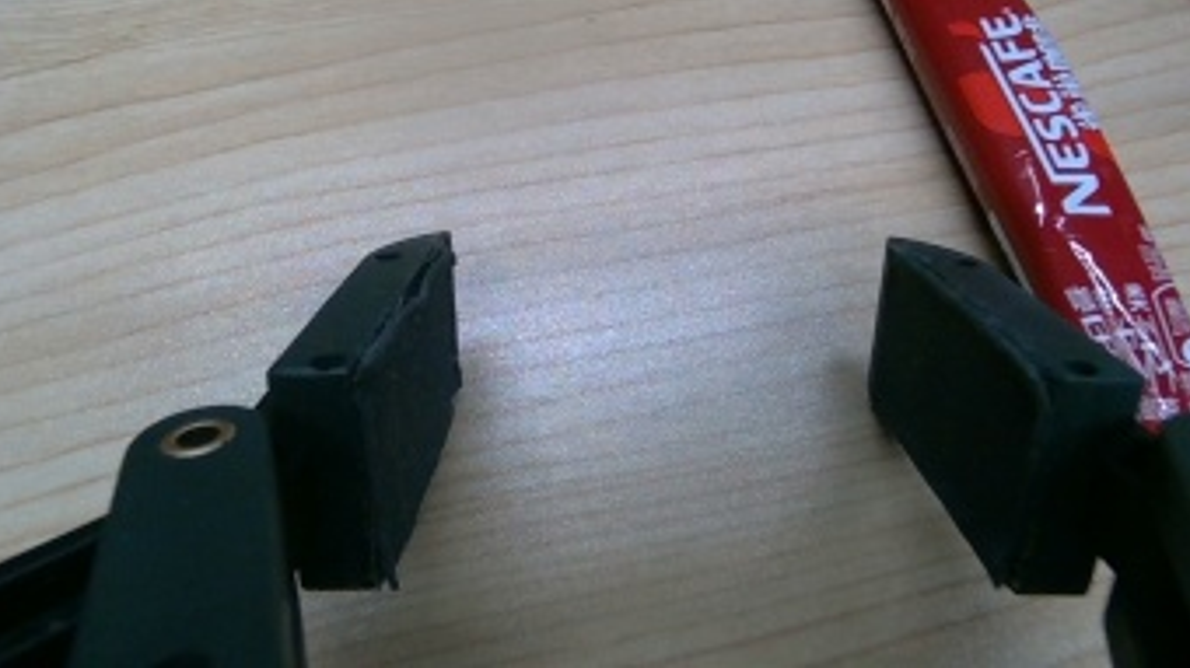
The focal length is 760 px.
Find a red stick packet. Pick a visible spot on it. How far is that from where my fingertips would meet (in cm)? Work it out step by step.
Where the fingertips would meet: at (660, 299), depth ≈ 11.4 cm
Red stick packet: at (1013, 117), depth ≈ 11.7 cm
Forward = object depth − fingertip depth = 11.7 − 11.4 = 0.3 cm
Right of the fingertips ≈ 5.5 cm
Down from the fingertips ≈ -2.8 cm
Distance = √(forward² + right² + down²) = √(0.3² + 5.5² + (-2.8)²) = 6.2 cm
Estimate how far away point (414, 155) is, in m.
0.13
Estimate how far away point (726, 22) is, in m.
0.14
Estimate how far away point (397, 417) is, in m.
0.07
